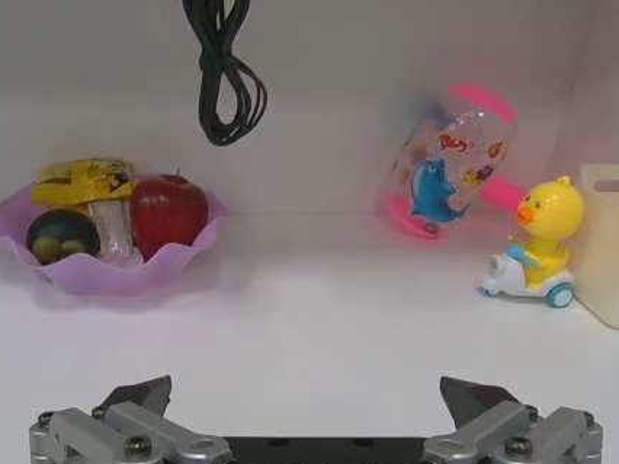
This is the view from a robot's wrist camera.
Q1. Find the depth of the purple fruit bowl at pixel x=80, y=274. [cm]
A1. 46.9 cm

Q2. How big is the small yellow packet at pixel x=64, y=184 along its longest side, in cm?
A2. 8.8 cm

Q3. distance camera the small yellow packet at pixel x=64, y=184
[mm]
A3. 530 mm

